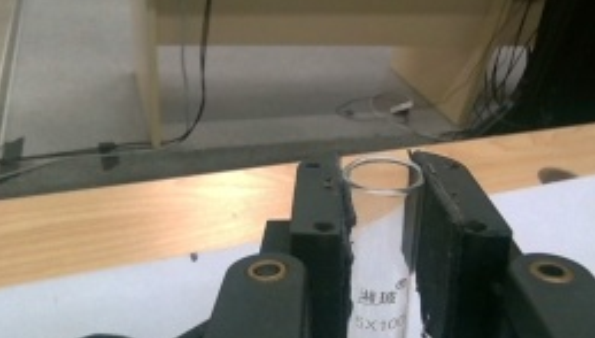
Q1. Estimate the true distance between point (522,336) and point (495,77). No need to be exact. Spell it out.
A1. One hundred ninety-four centimetres.

Q2. camera to point (522,336) distance pls
No need to be exact. Spell it out.
A2. Seven centimetres.

Q3. Find the distance between point (531,56) and the camera. No need to be exact. Spell it out.
A3. One hundred forty-three centimetres.

Q4. Tell me how far into the scene point (495,77) sits, measured from the camera. No need to be exact. Spell it out.
A4. One hundred eighty-three centimetres.

Q5. Quick check: how far is point (118,17) from point (118,171)? No need to be exact. Spell it out.
A5. One hundred thirty-one centimetres.

Q6. Point (210,198) from point (109,113), distance? No need to be exact. Spell it out.
A6. One hundred fifty centimetres.

Q7. what is distance of point (118,17) to the camera
No need to be exact. Spell it out.
A7. Two hundred fifty centimetres.

Q8. Which would the camera see as farther away: point (109,113) or point (118,171)?
A8. Point (109,113).

